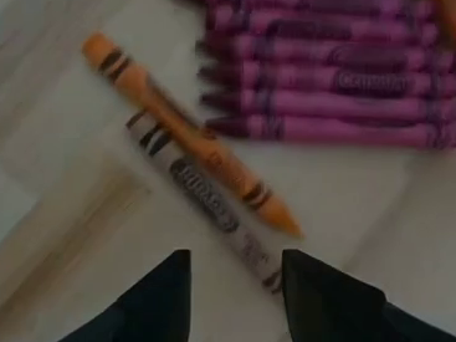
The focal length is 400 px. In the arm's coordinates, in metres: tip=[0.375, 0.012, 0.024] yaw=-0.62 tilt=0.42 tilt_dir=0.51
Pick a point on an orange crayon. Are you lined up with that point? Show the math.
Orange crayon: pixel (191, 136)
Going straight down, the gripper lands at: (220, 259)
Gap right in the picture ≈ -0.010 m
Gap up in the picture ≈ 0.040 m
Picture right, in the arm's axes = (cos(yaw), sin(yaw)) = (cos(-0.62), sin(-0.62)) = (0.814, -0.581)
Picture up, in the arm's axes = (-sin(yaw), cos(yaw)) = (0.581, 0.814)
Move = gap right × picture right + gap up × picture up = -0.010 × (0.814, -0.581) + 0.040 × (0.581, 0.814) = (0.015, 0.038) m
Goal = tip + move = (0.375, 0.012) + (0.015, 0.038) = (0.390, 0.050) m
Distance to move = √(0.015² + 0.038²) = 0.041 m
Lined up (within 0.02 m)? 0.041 ≥ 0.02, so no
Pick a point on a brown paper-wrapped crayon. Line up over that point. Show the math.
Brown paper-wrapped crayon: pixel (203, 203)
Going straight down, the gripper lands at: (220, 259)
Gap right in the picture ≈ -0.006 m
Gap up in the picture ≈ 0.019 m
Picture right, in the arm's axes = (cos(yaw), sin(yaw)) = (cos(-0.62), sin(-0.62)) = (0.814, -0.581)
Picture up, in the arm's axes = (-sin(yaw), cos(yaw)) = (0.581, 0.814)
Move = gap right × picture right + gap up × picture up = -0.006 × (0.814, -0.581) + 0.019 × (0.581, 0.814) = (0.006, 0.019) m
Goal = tip + move = (0.375, 0.012) + (0.006, 0.019) = (0.381, 0.031) m
Distance to move = √(0.006² + 0.019²) = 0.01992 m
Lined up before moving (within 0.02 m)? 0.01992 < 0.02, so yes
